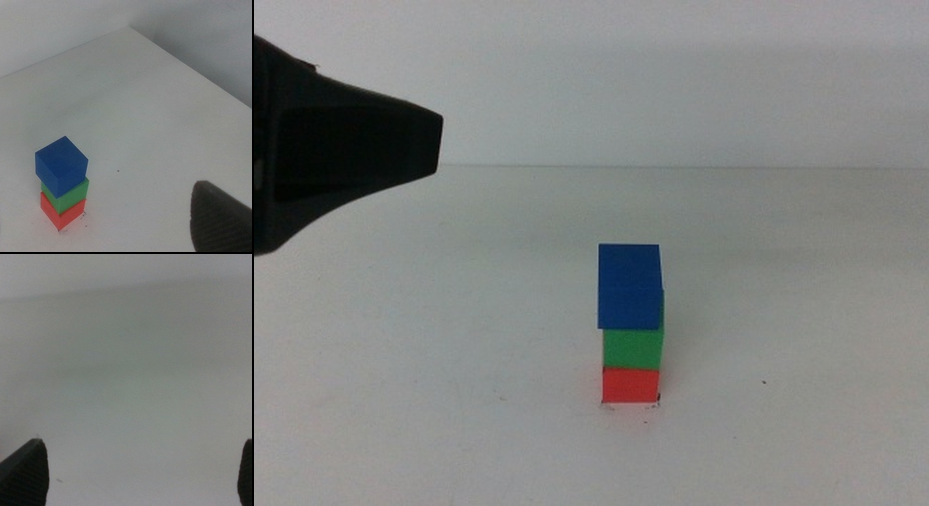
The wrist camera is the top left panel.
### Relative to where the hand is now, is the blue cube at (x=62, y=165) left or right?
Left

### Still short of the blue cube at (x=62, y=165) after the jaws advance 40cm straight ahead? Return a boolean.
False

